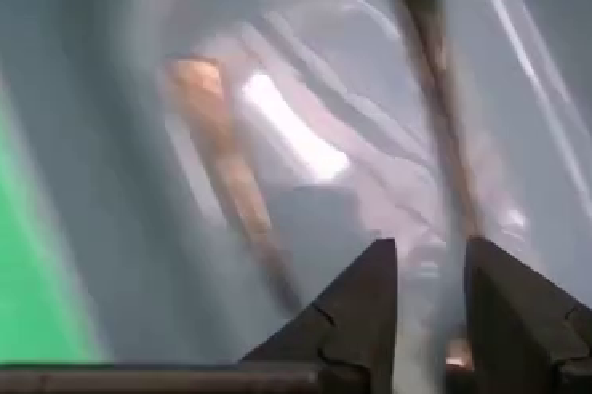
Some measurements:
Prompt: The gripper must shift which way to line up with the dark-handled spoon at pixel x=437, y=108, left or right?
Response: Going by the photo, right.

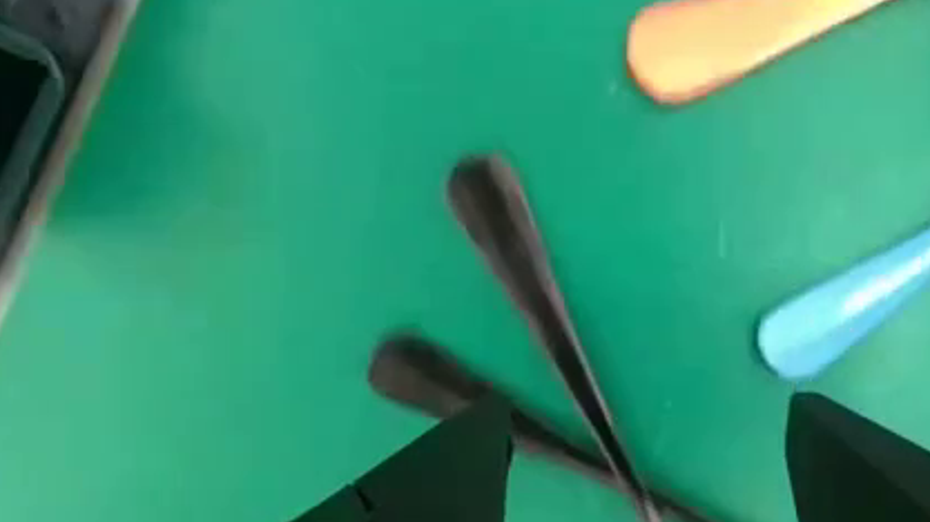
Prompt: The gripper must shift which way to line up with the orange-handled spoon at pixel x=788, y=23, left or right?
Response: Going by the photo, right.

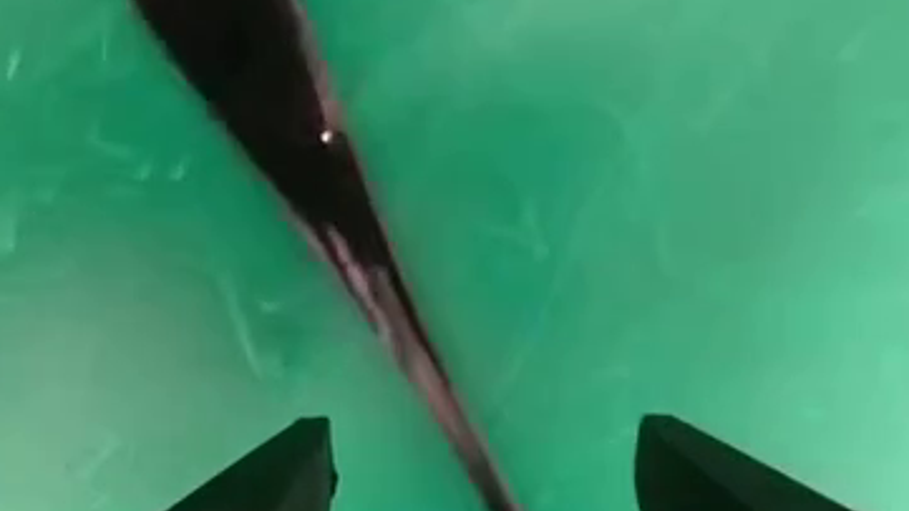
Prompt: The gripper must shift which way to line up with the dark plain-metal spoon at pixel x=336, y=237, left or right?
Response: Going by the photo, left.

